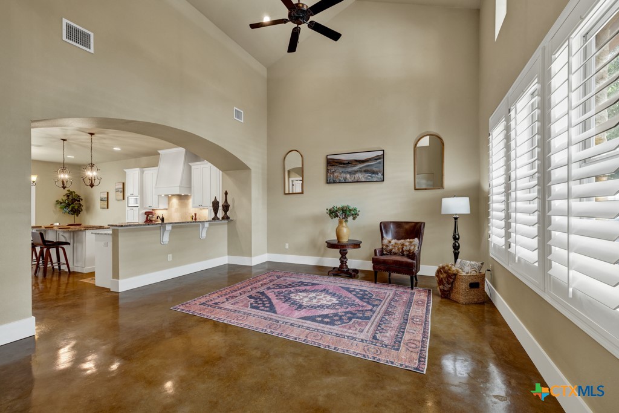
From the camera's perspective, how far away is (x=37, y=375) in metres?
2.11

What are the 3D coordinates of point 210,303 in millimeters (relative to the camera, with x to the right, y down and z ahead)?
(-1296, 1269, 3637)

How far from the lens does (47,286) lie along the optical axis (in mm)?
4613

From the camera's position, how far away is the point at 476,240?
187 inches

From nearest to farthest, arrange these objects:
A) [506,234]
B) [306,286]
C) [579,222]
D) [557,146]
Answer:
1. [579,222]
2. [557,146]
3. [506,234]
4. [306,286]

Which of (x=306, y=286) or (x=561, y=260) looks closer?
(x=561, y=260)

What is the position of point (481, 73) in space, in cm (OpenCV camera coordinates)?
(276, -214, 448)

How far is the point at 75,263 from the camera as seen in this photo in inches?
229

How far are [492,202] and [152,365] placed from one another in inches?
163

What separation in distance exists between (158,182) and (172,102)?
4273mm

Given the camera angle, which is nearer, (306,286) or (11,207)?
(11,207)

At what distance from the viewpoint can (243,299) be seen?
3.81 metres

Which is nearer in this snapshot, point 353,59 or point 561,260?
point 561,260

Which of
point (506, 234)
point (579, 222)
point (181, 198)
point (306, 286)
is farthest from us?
point (181, 198)

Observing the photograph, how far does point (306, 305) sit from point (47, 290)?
165 inches

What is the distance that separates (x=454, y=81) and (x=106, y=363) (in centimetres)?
604

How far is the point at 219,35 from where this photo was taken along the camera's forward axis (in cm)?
528

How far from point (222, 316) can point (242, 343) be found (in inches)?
28.9

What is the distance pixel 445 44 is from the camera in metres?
4.96

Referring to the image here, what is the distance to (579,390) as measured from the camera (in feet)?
5.13

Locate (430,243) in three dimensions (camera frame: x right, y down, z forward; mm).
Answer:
(2200, 684, 5090)

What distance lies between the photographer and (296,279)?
15.8ft

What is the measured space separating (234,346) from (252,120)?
4.84 meters
